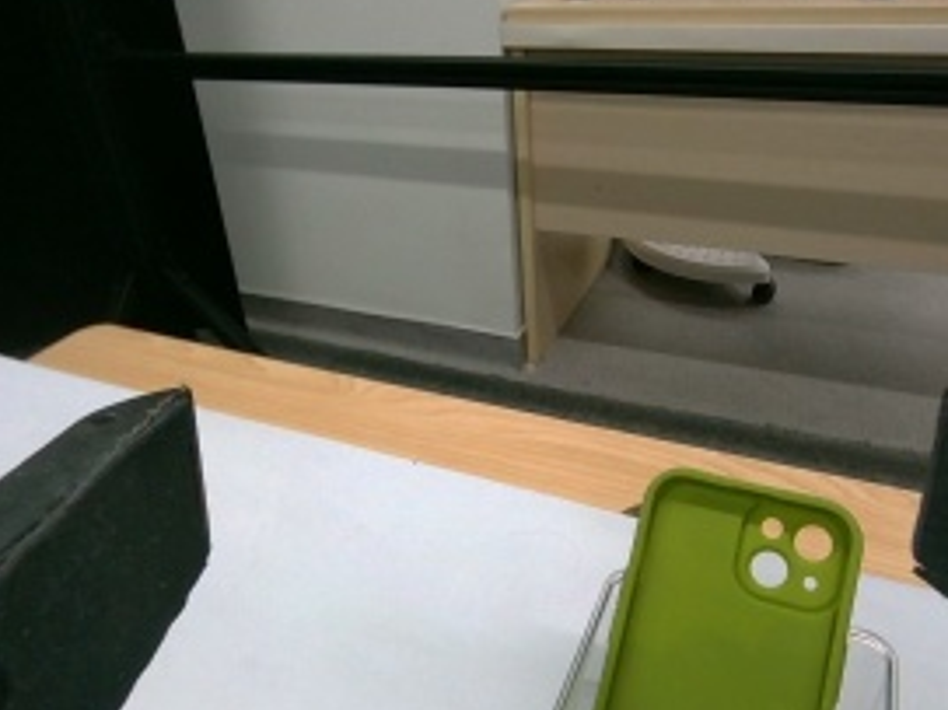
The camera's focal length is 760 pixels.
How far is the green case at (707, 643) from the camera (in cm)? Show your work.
True span ≈ 7.5 cm
Endpoints: (616, 623), (841, 672)
Apparent span = √((841 − 616)² + (672 − 623)²) = 230 px
Distance from the camera = focal length × true span / apparent span = 760 × 7.5 / 230 = 24.8 cm
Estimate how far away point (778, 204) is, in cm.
132.8
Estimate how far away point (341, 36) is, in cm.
143.5
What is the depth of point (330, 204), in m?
1.69
